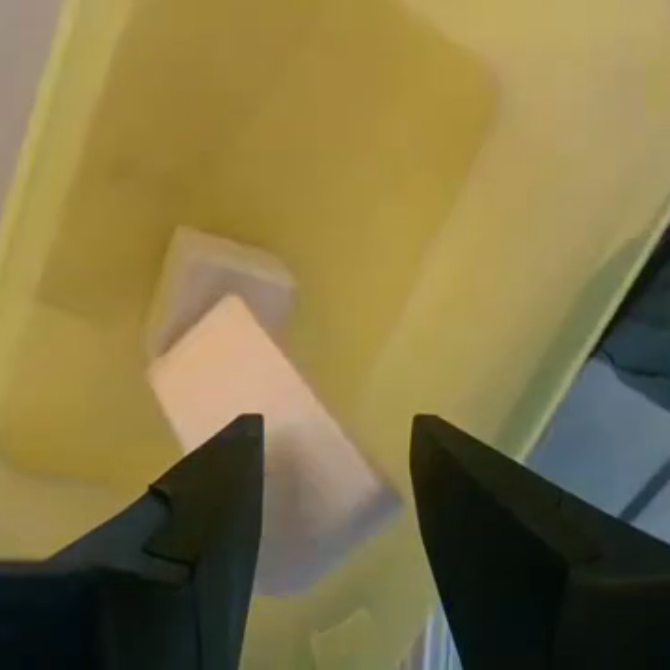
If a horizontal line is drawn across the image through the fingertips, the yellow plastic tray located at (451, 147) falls above it.
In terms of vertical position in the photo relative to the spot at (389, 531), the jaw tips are further up.
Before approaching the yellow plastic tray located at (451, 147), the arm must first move 4 cm right and 5 cm up.
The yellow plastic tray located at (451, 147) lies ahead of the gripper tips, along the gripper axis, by 10 cm.
